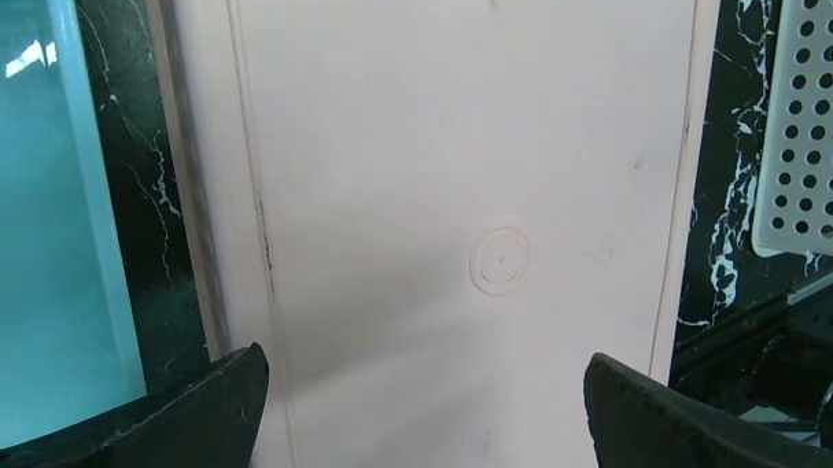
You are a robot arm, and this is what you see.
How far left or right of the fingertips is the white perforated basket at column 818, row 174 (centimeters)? 24.1 cm right
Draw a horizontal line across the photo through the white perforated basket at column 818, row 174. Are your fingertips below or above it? below
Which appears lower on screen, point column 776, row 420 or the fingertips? point column 776, row 420
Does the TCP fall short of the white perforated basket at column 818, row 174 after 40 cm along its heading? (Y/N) N
